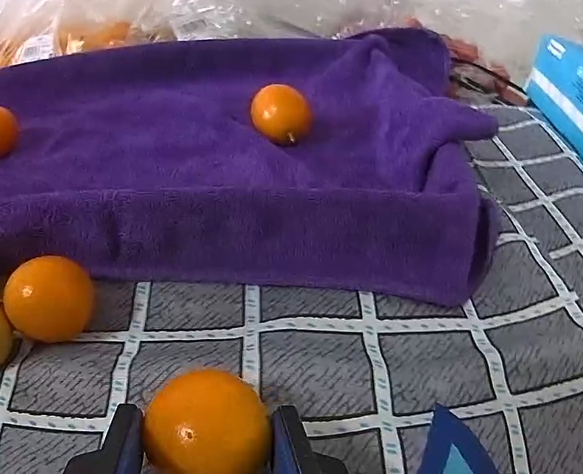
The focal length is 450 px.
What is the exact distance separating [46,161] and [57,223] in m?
0.106

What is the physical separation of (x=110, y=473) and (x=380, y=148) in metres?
0.208

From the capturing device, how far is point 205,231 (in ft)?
0.519

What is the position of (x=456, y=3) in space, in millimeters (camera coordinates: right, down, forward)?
(163, -222, 369)

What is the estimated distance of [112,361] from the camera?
0.455 ft

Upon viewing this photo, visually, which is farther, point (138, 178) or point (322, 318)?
point (138, 178)

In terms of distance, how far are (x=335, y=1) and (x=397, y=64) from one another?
0.076m

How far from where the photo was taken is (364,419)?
128 mm

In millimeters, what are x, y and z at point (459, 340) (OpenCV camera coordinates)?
(61, 34, 152)

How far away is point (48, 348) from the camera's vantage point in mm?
141

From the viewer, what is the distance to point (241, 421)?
97 millimetres

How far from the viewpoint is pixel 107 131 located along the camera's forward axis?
26.1 centimetres

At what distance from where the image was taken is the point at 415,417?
0.128m

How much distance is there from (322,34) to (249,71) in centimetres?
8.3

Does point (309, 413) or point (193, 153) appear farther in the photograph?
point (193, 153)

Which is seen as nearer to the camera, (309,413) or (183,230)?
(309,413)

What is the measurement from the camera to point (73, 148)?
246mm
